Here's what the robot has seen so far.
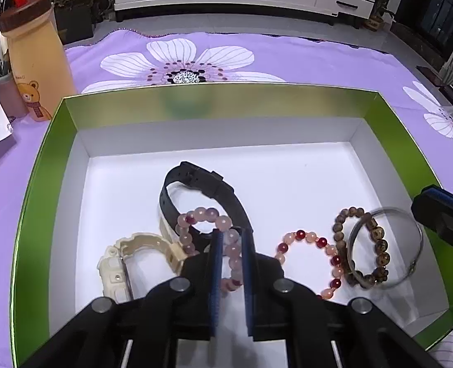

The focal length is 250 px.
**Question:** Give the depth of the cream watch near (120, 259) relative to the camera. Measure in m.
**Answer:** 0.134 meters.

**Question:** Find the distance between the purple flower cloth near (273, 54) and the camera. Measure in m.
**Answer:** 0.350 meters.

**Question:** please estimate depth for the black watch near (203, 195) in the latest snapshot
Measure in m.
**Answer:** 0.202 meters.

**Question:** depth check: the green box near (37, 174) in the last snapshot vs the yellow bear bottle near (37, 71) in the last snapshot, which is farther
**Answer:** The yellow bear bottle.

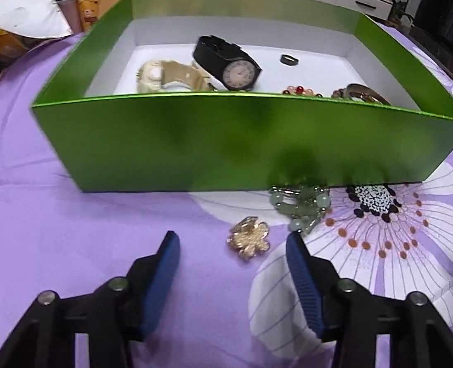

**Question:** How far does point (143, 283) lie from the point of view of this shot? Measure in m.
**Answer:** 0.082 meters.

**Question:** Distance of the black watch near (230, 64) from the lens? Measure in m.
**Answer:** 0.189 meters.

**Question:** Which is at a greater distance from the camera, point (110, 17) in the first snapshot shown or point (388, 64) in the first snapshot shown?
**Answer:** Point (110, 17) in the first snapshot shown.

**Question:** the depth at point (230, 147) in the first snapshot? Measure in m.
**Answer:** 0.230 meters.

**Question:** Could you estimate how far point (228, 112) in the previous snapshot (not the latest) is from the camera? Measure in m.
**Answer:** 0.196 meters.

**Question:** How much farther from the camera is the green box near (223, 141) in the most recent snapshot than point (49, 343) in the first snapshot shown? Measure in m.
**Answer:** 0.071 meters.

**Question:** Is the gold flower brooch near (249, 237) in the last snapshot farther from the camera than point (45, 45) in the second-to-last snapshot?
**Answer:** No.

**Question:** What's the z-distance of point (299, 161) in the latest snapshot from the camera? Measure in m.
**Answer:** 0.136 meters.

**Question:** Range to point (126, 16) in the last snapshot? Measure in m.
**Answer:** 0.203 meters.

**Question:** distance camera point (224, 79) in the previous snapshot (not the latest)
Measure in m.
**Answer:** 0.297 meters.

